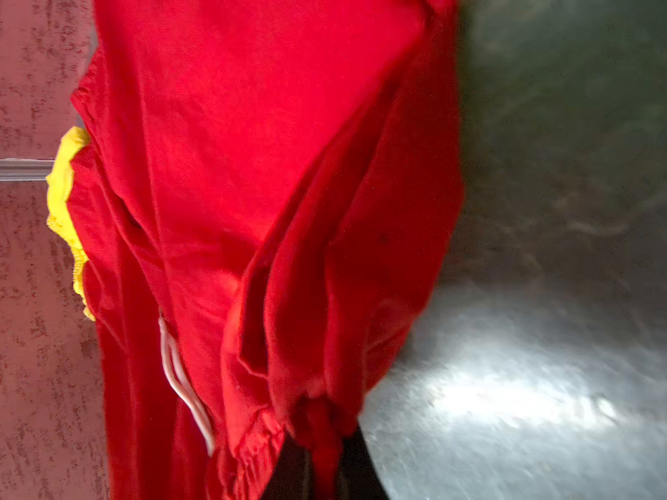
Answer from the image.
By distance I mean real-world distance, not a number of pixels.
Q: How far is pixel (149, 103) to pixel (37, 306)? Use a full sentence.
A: Measured point to point, pixel (149, 103) and pixel (37, 306) are 698 mm apart.
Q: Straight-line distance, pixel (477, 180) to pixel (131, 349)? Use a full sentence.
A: Measured in 3D, the distance from pixel (477, 180) to pixel (131, 349) is 308 mm.
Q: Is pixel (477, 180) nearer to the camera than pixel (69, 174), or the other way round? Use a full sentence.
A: Of pixel (69, 174) and pixel (477, 180), the shallower in depth is pixel (477, 180).
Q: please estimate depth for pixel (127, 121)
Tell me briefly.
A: The photo places pixel (127, 121) at a depth of 231 mm.
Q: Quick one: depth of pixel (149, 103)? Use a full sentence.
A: The distance from the camera to pixel (149, 103) comes out to 208 mm.
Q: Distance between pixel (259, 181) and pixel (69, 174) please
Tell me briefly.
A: The distance from pixel (259, 181) to pixel (69, 174) is 447 mm.
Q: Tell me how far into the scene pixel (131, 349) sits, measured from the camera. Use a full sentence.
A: The estimated depth of pixel (131, 349) from the camera is 257 mm.
